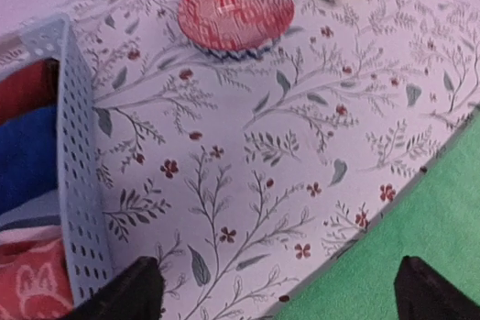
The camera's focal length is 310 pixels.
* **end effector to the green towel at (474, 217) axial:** 13 centimetres
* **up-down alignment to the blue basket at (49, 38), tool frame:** 5 centimetres up
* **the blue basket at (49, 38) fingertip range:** 31 centimetres
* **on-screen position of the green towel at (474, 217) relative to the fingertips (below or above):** above
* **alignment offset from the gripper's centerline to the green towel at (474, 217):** 19 centimetres to the right and 11 centimetres down
